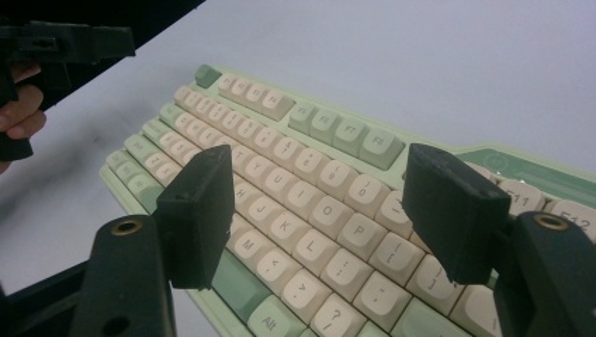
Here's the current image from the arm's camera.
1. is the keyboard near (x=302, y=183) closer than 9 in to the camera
yes
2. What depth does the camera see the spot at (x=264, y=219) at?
approximately 6.4 in
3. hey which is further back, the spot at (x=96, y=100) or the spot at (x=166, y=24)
the spot at (x=166, y=24)
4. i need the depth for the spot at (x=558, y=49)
approximately 8.4 in
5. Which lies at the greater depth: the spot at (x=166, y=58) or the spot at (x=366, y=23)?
the spot at (x=166, y=58)
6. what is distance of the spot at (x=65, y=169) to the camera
approximately 12.1 in
